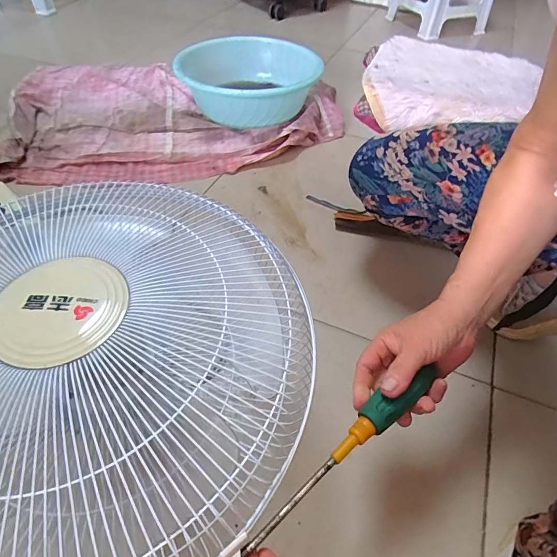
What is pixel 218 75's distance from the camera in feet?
3.569

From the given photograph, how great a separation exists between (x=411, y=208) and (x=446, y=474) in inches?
13.48

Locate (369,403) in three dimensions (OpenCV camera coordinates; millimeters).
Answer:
(80, 110, 327)

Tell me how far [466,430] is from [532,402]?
115mm

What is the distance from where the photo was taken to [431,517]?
0.433 m

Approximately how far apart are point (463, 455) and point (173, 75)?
4.079 feet

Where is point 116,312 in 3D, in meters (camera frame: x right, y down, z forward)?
(-0.130, 0.028, 0.299)

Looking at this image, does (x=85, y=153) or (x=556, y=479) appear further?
(x=85, y=153)

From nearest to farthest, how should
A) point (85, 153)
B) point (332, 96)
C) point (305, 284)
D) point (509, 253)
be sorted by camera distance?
point (509, 253) → point (305, 284) → point (85, 153) → point (332, 96)

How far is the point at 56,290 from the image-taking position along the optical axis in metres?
0.305

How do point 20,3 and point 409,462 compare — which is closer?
point 409,462

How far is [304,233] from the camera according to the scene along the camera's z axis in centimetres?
73.1

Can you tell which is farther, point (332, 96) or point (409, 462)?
point (332, 96)

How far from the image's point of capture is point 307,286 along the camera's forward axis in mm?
649

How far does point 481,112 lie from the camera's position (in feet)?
1.753

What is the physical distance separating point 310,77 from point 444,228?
2.065 ft

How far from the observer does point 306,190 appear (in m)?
0.830

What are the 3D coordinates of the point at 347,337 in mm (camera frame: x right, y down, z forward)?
(108, 93, 582)

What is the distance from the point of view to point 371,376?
35.8 centimetres

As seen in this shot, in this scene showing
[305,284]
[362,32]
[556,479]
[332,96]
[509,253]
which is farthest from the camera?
[362,32]

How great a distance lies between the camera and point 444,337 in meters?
0.329

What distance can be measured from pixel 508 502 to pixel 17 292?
0.562 meters

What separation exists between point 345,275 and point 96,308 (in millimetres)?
457
